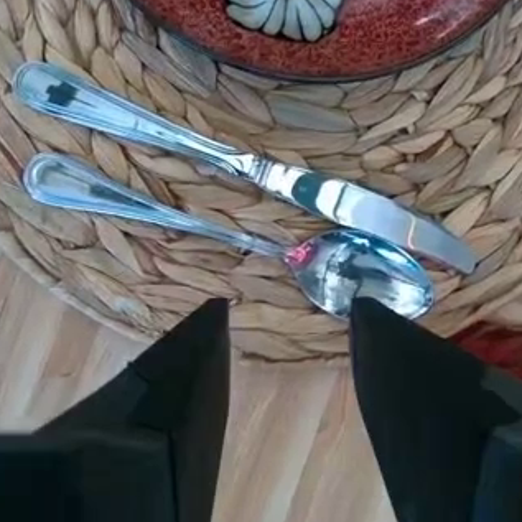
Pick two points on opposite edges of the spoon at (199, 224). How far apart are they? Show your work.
True span ≈ 17.8 cm
Opposite edges: (27, 167), (432, 301)
Apparent span = √((432 − 27)² + (301 − 167)²) = 427 px
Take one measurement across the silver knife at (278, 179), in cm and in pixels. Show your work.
True span ≈ 21.6 cm
Opposite edges: (15, 76), (473, 256)
Apparent span = √((473 − 15)² + (256 − 76)²) = 492 px
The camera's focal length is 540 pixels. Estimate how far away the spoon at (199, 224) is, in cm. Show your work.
Distance = focal length × true span / apparent span = 540 × 17.8 / 427 = 22.5 cm
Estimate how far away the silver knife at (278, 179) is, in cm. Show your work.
Distance = focal length × true span / apparent span = 540 × 21.6 / 492 = 23.7 cm
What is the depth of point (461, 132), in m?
0.246
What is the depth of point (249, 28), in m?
0.221
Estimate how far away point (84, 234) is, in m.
0.233
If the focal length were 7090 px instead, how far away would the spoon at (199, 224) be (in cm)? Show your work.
Distance = focal length × true span / apparent span = 7090 × 17.8 / 427 = 295.6 cm
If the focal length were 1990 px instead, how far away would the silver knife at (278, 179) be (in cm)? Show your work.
Distance = focal length × true span / apparent span = 1990 × 21.6 / 492 = 87.4 cm
